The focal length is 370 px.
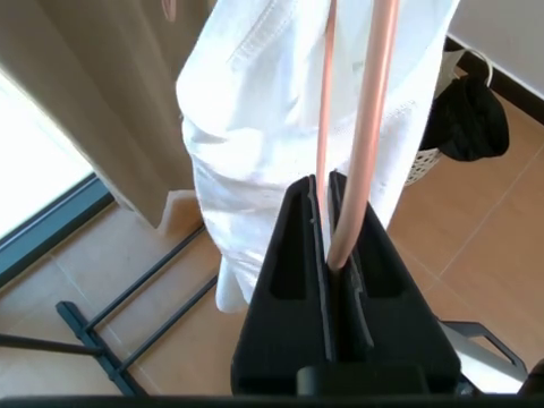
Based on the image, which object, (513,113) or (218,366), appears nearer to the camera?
(218,366)

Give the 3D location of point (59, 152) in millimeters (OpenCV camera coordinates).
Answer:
(-632, -154, 1124)

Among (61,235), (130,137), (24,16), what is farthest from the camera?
(61,235)

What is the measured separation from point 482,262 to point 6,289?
5.214 feet

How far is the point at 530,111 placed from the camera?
1493mm

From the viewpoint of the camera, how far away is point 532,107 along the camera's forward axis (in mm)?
1481

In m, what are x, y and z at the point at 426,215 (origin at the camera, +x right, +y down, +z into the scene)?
(0.562, 0.042, 1.295)

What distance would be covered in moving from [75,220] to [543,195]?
5.592 feet

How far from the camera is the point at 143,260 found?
49.66 inches

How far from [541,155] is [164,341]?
156.0 cm

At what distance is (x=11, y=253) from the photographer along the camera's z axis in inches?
48.52

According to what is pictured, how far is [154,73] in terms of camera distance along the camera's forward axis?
2.695 ft

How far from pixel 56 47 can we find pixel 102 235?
0.78 meters

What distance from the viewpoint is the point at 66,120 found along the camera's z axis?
0.73 metres

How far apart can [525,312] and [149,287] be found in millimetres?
1226

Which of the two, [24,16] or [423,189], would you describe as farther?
[423,189]

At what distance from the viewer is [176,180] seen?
48.21 inches

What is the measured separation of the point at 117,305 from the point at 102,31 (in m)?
0.83

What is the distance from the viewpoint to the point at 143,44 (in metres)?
0.75

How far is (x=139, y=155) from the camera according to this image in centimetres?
103.1

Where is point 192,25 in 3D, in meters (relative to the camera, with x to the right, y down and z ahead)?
(-0.168, -0.379, 0.783)

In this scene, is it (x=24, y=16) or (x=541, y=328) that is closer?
(x=24, y=16)

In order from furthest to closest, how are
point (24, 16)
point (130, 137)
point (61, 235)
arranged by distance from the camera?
point (61, 235), point (130, 137), point (24, 16)
